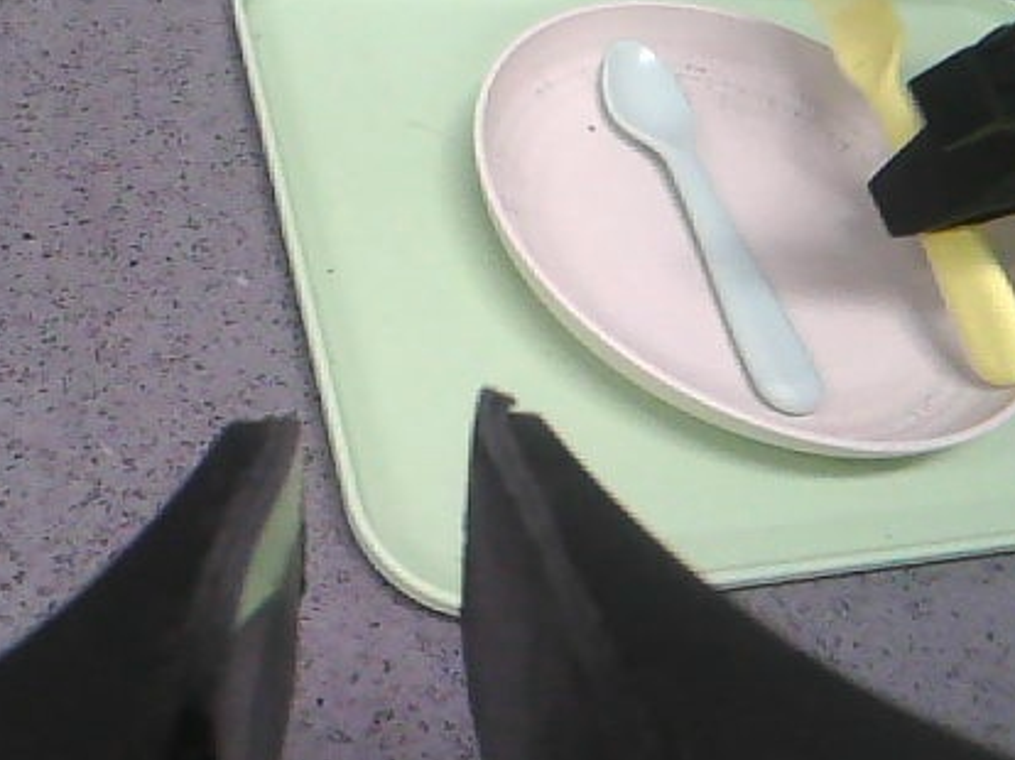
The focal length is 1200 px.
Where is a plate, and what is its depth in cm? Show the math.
Pixel: (582, 202)
Opposite edges: (525, 32), (971, 438)
Apparent size = sqrt((971 - 525)**2 + (438 - 32)**2) = 603 px
Real size ~ 19.3 cm
Depth = focal length * real size / apparent size = 1200 * 19.3 / 603 = 38.4 cm
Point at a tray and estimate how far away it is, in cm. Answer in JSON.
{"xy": [368, 50], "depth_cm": 44.6}
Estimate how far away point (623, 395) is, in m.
0.362
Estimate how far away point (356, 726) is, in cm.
27.9
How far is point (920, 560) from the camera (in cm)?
34.3
